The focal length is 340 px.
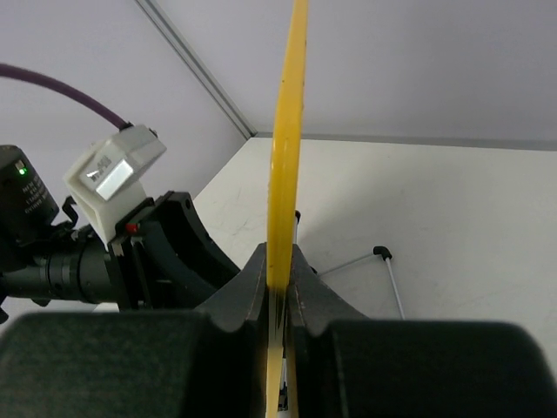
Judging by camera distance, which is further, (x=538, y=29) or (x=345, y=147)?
(x=345, y=147)

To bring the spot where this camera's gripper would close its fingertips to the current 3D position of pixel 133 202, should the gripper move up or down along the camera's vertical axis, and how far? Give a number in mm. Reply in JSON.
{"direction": "up", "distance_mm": 25}

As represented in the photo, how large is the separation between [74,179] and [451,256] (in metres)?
0.355

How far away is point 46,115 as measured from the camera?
685 mm

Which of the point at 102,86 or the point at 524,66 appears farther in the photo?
the point at 102,86

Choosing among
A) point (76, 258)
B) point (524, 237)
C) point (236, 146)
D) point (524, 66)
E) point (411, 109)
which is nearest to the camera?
point (76, 258)

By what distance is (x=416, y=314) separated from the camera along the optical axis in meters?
0.343

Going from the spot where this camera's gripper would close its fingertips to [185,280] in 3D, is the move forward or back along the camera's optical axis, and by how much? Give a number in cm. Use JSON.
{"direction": "forward", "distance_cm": 8.0}

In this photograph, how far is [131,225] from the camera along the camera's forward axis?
215mm

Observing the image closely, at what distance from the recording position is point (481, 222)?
14.57 inches

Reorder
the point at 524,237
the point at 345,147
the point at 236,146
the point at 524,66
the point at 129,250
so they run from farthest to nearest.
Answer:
1. the point at 236,146
2. the point at 345,147
3. the point at 524,66
4. the point at 524,237
5. the point at 129,250

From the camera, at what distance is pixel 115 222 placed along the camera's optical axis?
0.710ft

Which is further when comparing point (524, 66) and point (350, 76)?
point (350, 76)

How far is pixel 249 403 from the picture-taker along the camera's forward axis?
0.220 ft

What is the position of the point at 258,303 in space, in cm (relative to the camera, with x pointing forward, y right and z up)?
(8.2, -0.5, -2.2)

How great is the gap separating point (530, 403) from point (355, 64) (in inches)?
21.87

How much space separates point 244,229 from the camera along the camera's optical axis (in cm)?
63.2

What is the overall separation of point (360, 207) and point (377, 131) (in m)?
0.185

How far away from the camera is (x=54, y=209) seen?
249mm

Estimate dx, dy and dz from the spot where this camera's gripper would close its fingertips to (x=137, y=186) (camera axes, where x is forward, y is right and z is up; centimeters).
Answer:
(8.8, -9.8, 3.6)

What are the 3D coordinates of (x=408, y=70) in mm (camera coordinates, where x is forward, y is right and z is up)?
(467, 179, 199)

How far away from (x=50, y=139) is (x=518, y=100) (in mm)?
816

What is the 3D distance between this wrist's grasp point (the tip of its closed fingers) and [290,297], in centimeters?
6.2

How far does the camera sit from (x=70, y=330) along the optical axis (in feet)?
0.104

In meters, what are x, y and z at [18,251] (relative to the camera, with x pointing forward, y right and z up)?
(0.240, -0.186, -0.027)

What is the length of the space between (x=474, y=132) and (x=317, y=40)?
27.3cm

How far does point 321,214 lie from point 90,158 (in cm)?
37.7
